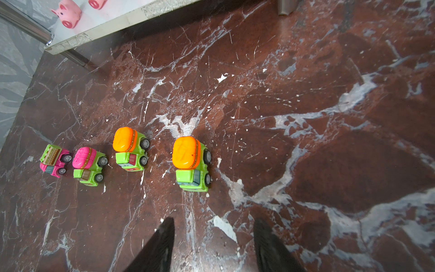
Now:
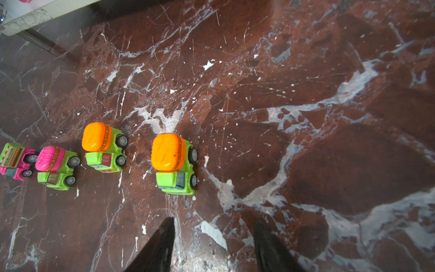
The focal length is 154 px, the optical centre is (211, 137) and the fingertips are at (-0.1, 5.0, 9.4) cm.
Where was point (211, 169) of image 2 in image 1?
[223, 169]
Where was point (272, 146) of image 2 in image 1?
[278, 149]
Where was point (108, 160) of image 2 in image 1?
[133, 160]
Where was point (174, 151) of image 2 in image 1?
[192, 151]
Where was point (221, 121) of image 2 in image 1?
[232, 127]
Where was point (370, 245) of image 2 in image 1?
[370, 241]
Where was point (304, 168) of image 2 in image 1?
[307, 170]
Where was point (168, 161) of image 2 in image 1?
[187, 160]
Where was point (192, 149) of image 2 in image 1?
[207, 151]
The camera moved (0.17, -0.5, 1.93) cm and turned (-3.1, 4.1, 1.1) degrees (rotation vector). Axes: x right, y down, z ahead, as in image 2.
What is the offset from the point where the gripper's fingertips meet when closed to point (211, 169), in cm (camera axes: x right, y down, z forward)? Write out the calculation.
Same point in image 1: (223, 169)
Lens distortion: small
Corrected for the turn = (223, 169) rotated by (3.1, -4.1, -1.1) degrees = (212, 160)
Disparity in y = 160 - 169 = -9 px, too small to triangulate
Depth ~ 14.5 cm
Right of the camera ~ 0.0 cm
Down from the camera ~ 2.8 cm
Offset = (right, down, depth) - fingertips = (0.0, 2.8, 14.5) - (-0.1, 5.0, 9.4) = (0.1, -2.2, 5.1) cm
Is that point where the fingertips would close? no
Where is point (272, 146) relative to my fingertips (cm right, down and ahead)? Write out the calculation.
Same point in image 1: (278, 149)
Lens distortion: small
Corrected for the turn = (278, 149) rotated by (3.1, -4.1, -1.1) degrees = (265, 139)
Disparity in x = 265 - 272 = -7 px, too small to triangulate
Depth ~ 13.1 cm
Right of the camera = (x - centre x) * depth / focal length = (272 - 211) * 13.1 / 154 = 5.2 cm
Down from the camera = (y - centre y) * depth / focal length = (146 - 137) * 13.1 / 154 = 0.8 cm
Offset = (right, down, depth) - fingertips = (5.2, 0.8, 13.1) - (-0.1, 5.0, 9.4) = (5.3, -4.2, 3.7) cm
Is that point where the fingertips would close? no
